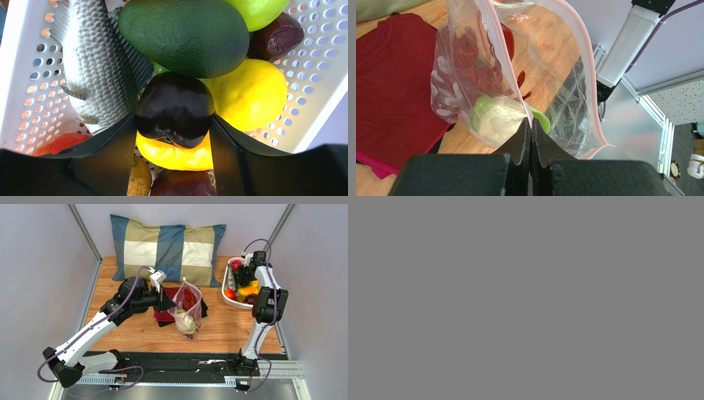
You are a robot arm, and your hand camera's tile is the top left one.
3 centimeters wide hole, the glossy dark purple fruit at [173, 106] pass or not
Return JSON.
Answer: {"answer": false}
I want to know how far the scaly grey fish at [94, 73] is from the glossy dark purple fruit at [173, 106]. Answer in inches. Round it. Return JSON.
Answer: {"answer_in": 3}
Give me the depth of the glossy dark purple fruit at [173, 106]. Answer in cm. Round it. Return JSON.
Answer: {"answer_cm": 12}
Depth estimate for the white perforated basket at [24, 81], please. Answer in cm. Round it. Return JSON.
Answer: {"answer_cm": 13}
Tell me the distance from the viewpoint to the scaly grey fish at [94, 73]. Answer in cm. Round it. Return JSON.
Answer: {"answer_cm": 14}
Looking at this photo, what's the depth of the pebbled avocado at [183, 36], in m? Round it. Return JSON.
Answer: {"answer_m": 0.11}
